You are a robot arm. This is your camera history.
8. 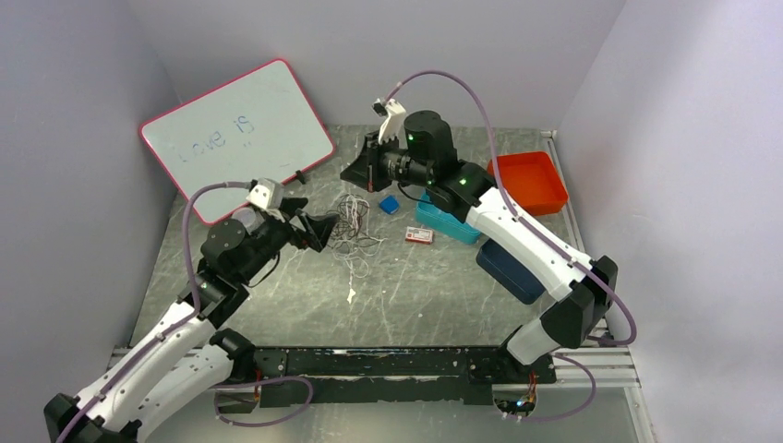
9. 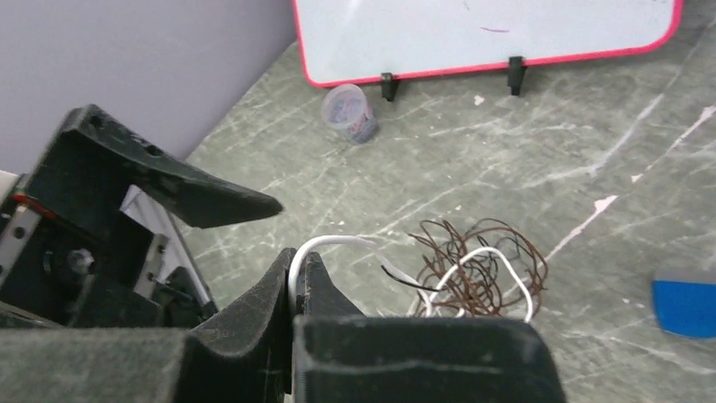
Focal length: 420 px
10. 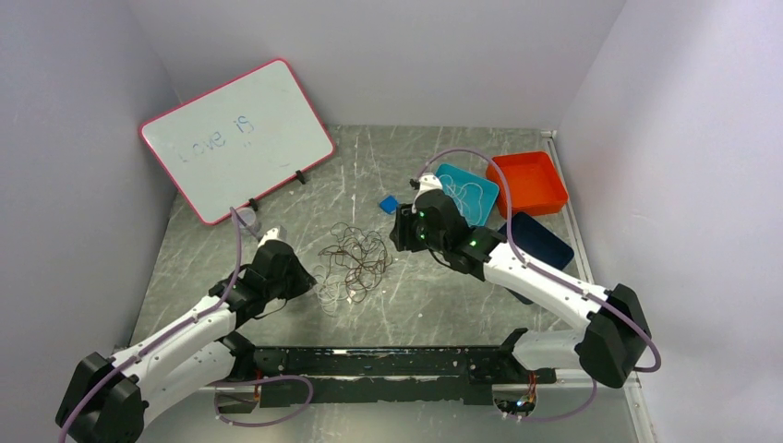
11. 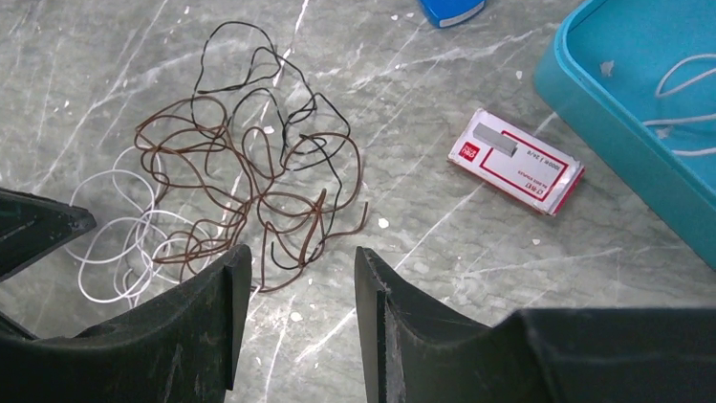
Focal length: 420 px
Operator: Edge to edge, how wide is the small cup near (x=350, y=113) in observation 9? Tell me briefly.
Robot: That'd be about 0.057 m.
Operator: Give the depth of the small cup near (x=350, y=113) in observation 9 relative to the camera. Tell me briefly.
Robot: 0.522 m.
